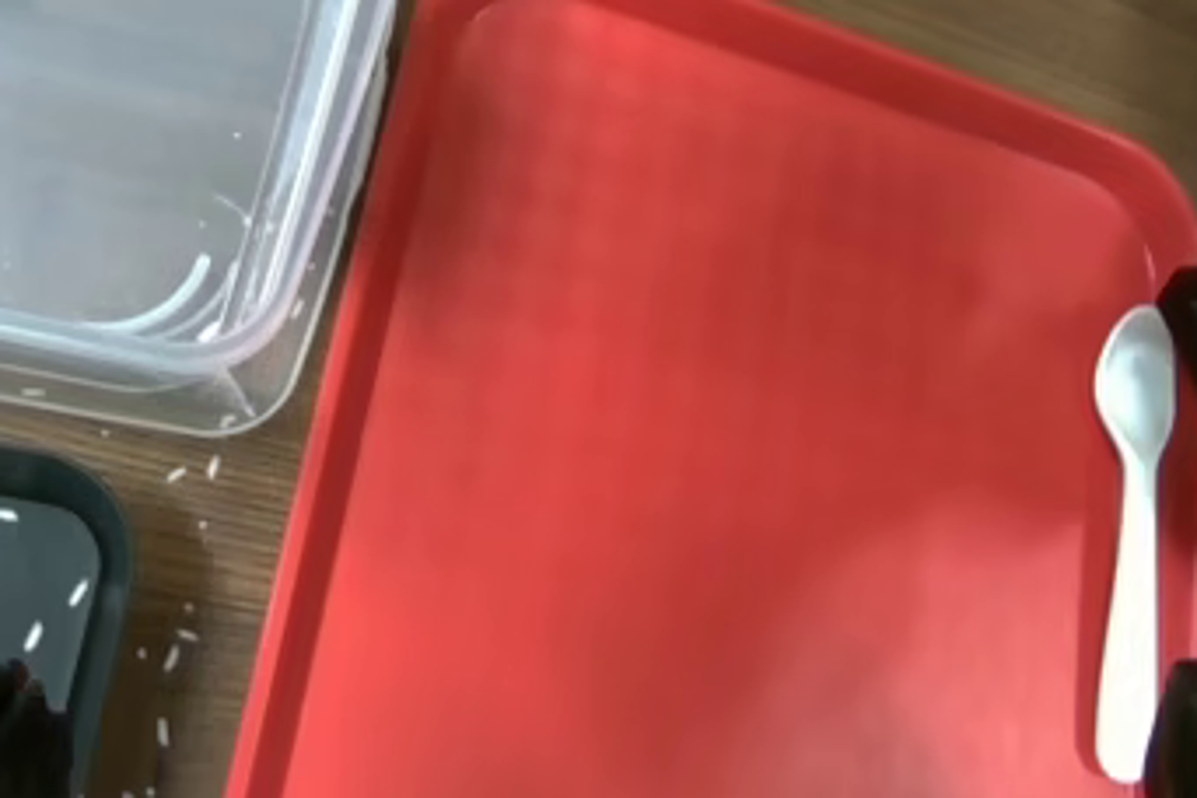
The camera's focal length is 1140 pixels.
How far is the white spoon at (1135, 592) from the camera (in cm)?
38.6
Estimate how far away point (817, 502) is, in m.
0.357
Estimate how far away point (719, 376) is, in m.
0.354
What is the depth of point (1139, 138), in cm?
43.9
